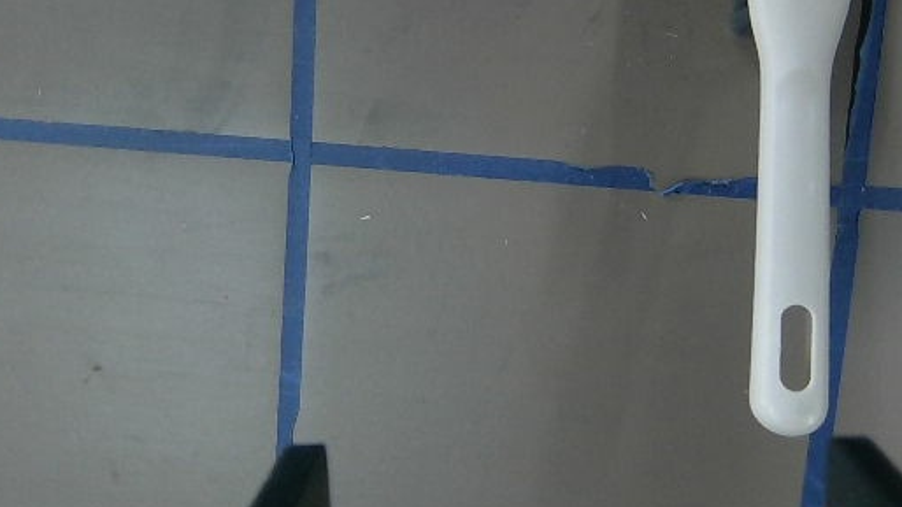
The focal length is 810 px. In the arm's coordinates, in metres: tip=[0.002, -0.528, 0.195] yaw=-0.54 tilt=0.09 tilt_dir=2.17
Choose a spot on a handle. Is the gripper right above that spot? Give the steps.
Handle: at (792, 244)
Where the gripper would land: (579, 273)
Gap right in the picture ≈ 0.071 m
Gap up in the picture ≈ 0.025 m
Picture right, in the arm's axes = (cos(yaw), sin(yaw)) = (cos(-0.54), sin(-0.54)) = (0.858, -0.514)
Picture up, in the arm's axes = (-sin(yaw), cos(yaw)) = (0.514, 0.858)
Move = gap right × picture right + gap up × picture up = 0.071 × (0.858, -0.514) + 0.025 × (0.514, 0.858) = (0.074, -0.015) m
Goal = tip + move = (0.002, -0.528) + (0.074, -0.015) = (0.076, -0.543) m
Length of the move = √(0.074² + (-0.015)²) = 0.076 m
Lined up (within 0.02 m)? 0.076 ≥ 0.02, so no
